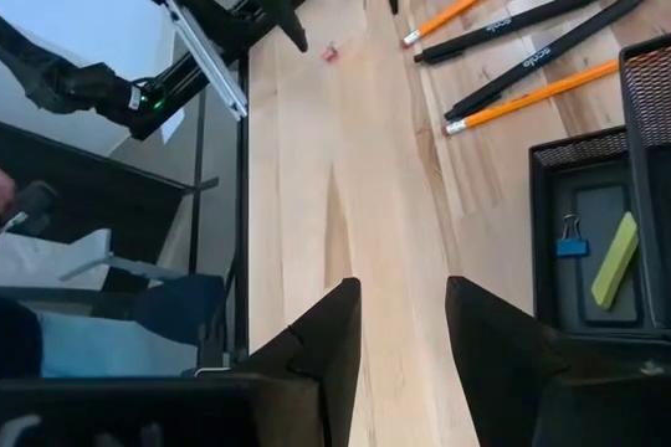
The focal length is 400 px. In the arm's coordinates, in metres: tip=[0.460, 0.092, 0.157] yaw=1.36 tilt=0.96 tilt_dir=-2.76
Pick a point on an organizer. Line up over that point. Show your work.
Organizer: at (667, 168)
Spot straight below the gripper: (565, 342)
Gap right in the picture: about 0.067 m
Gap up in the picture: about 0.086 m
Picture right, in the arm's axes = (cos(yaw), sin(yaw)) = (cos(1.36), sin(1.36)) = (0.209, 0.978)
Picture up, in the arm's axes = (-sin(yaw), cos(yaw)) = (-0.978, 0.209)
Move = gap right * picture right + gap up * picture up = 0.067 * (0.209, 0.978) + 0.086 * (-0.978, 0.209) = (-0.070, 0.083) m
New position = tip + move = (0.460, 0.092) + (-0.070, 0.083) = (0.390, 0.175) m
Length of the move = sqrt((-0.070)^2 + 0.083^2) = 0.109 m
Lined up already (within 0.02 m)? 0.109 >= 0.02, so no
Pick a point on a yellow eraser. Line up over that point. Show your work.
Yellow eraser: at (620, 252)
Spot straight below the gripper: (565, 342)
Gap right in the picture: about 0.037 m
Gap up in the picture: about 0.044 m
Picture right, in the arm's axes = (cos(yaw), sin(yaw)) = (cos(1.36), sin(1.36)) = (0.209, 0.978)
Picture up, in the arm's axes = (-sin(yaw), cos(yaw)) = (-0.978, 0.209)
Move = gap right * picture right + gap up * picture up = 0.037 * (0.209, 0.978) + 0.044 * (-0.978, 0.209) = (-0.035, 0.045) m
New position = tip + move = (0.460, 0.092) + (-0.035, 0.045) = (0.425, 0.137) m
Length of the move = sqrt((-0.035)^2 + 0.045^2) = 0.057 m
Lined up already (within 0.02 m)? 0.057 >= 0.02, so no
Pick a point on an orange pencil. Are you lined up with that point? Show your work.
Orange pencil: at (425, 30)
Spot straight below the gripper: (565, 342)
Gap right in the picture: about -0.065 m
Gap up in the picture: about 0.261 m
Picture right, in the arm's axes = (cos(yaw), sin(yaw)) = (cos(1.36), sin(1.36)) = (0.209, 0.978)
Picture up, in the arm's axes = (-sin(yaw), cos(yaw)) = (-0.978, 0.209)
Move = gap right * picture right + gap up * picture up = -0.065 * (0.209, 0.978) + 0.261 * (-0.978, 0.209) = (-0.269, -0.009) m
New position = tip + move = (0.460, 0.092) + (-0.269, -0.009) = (0.191, 0.083) m
Length of the move = sqrt((-0.269)^2 + (-0.009)^2) = 0.269 m
Lined up (within 0.02 m)? 0.269 >= 0.02, so no
